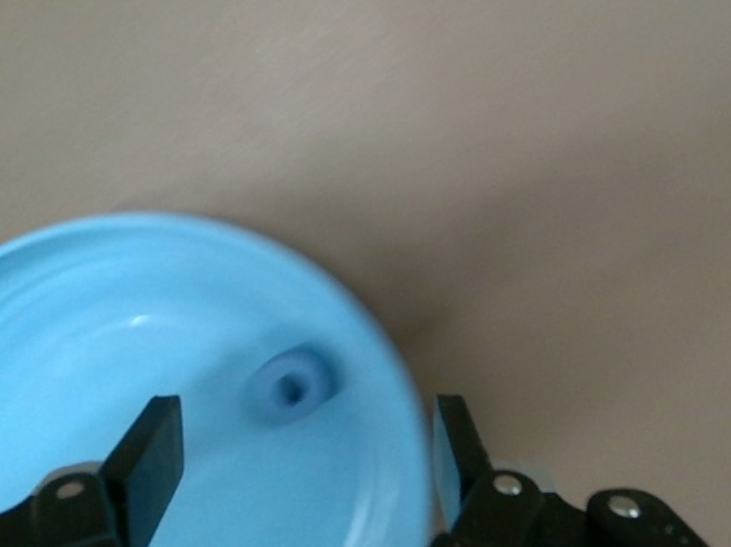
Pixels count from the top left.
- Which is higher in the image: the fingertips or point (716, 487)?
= the fingertips
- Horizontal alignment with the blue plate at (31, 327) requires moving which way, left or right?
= left
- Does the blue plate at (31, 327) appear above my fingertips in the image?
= yes
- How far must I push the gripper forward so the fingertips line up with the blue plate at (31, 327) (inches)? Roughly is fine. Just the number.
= 2
